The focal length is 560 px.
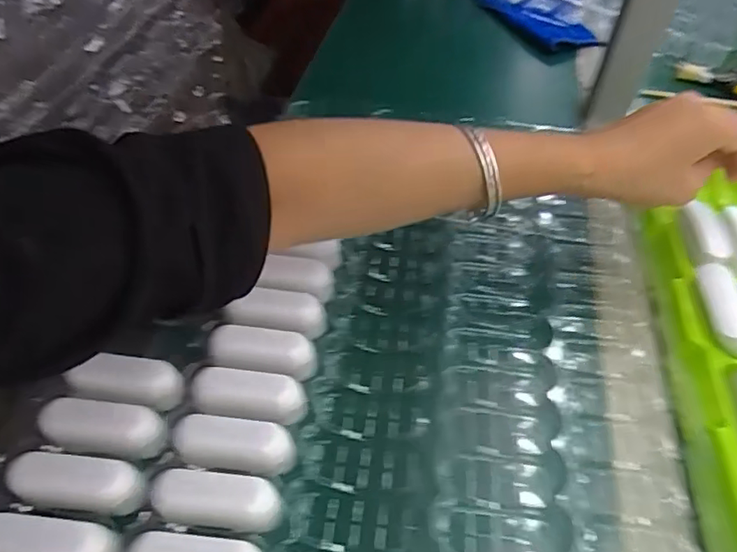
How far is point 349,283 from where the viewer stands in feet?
1.348

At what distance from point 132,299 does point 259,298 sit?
0.422 feet

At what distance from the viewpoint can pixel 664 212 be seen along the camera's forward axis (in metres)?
0.443

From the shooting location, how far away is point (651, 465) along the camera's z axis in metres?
0.323

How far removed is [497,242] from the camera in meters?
0.448

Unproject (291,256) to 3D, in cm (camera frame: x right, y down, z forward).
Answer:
(-5.4, -1.4, 40.5)

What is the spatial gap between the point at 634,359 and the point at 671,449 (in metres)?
0.064

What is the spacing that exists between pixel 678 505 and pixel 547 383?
99mm

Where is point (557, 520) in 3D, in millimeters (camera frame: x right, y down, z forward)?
(106, 137, 306)

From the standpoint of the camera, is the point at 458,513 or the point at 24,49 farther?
the point at 24,49

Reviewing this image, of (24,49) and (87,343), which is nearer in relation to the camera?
(87,343)

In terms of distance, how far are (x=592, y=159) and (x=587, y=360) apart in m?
0.135

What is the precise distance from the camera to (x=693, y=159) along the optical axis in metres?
0.345

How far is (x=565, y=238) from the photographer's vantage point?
1.476 feet

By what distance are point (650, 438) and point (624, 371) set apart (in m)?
0.047

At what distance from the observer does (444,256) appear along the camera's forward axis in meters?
0.424

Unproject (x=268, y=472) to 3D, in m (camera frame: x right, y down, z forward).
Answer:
(-0.054, 0.107, 0.310)

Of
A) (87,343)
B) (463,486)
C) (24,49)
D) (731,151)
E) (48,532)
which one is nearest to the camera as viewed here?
(87,343)

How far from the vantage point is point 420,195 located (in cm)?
31.6

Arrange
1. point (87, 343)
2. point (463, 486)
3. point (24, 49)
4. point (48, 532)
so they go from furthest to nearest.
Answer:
point (24, 49), point (463, 486), point (48, 532), point (87, 343)

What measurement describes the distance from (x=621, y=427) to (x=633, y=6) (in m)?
0.355

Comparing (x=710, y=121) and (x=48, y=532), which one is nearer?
(x=48, y=532)

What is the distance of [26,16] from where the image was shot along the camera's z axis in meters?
0.682
